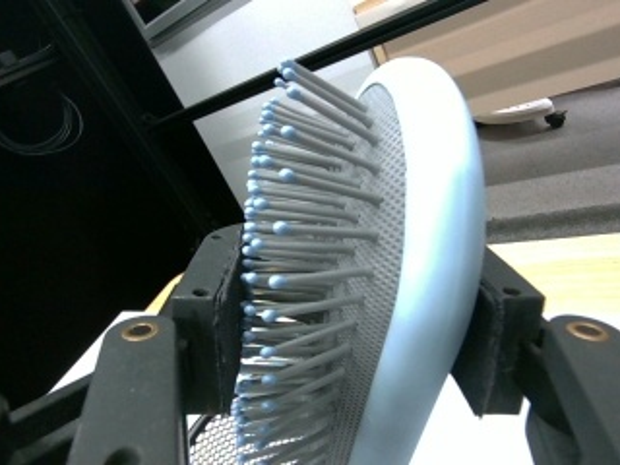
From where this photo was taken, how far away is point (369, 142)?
The distance from the camera to point (369, 142) is 8.7 centimeters.
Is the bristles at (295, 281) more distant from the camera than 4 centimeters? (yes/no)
Yes.
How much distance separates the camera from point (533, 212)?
Point (533, 212) is at a depth of 129.6 centimeters.
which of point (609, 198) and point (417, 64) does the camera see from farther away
Seen from the camera, of point (609, 198) and point (417, 64) the further one is point (609, 198).
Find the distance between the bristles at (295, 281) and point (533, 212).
Measured point to point, the bristles at (295, 281) and point (533, 212) are 139.5 centimeters apart.
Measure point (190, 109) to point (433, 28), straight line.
The 3D distance between point (190, 109) and point (433, 28) comes to 70.9 centimeters.
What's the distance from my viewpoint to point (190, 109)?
Relative to the camera, point (190, 109) sits at a depth of 122.1 centimeters.
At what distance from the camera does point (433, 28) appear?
Measured from the camera, point (433, 28) is 112.9 centimeters away.
